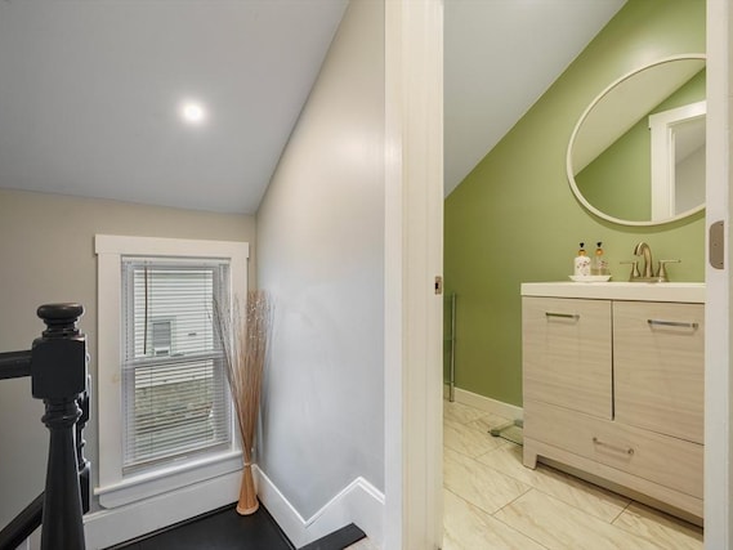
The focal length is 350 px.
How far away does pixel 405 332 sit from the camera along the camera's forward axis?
3.51 feet

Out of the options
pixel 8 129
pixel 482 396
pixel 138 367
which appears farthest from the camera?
pixel 482 396

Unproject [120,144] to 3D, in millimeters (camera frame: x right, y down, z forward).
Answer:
(-1181, -624, 1639)

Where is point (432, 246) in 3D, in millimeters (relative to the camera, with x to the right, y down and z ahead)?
(212, -92, 1124)

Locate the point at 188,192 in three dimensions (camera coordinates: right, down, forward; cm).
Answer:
(-103, -48, 198)

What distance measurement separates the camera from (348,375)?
1.38 m

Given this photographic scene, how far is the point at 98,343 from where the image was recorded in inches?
73.2

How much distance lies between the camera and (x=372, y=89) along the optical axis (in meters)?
1.23

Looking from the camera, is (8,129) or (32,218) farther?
(32,218)

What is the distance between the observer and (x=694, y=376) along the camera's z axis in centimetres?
125

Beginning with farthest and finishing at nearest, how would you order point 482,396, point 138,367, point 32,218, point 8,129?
point 482,396
point 138,367
point 32,218
point 8,129

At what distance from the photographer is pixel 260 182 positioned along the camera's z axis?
2.07m

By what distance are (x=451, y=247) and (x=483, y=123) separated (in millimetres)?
896

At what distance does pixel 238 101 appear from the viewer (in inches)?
63.1

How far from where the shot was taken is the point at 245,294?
7.40 ft

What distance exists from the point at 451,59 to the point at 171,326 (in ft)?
7.39

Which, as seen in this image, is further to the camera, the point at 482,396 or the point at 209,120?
the point at 482,396

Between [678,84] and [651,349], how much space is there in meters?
1.31

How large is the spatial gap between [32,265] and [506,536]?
7.97 feet

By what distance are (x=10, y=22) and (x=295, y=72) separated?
0.99 metres

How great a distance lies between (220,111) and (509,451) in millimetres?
2267

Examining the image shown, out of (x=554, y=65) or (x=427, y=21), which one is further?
(x=554, y=65)

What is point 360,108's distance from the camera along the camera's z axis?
131 cm
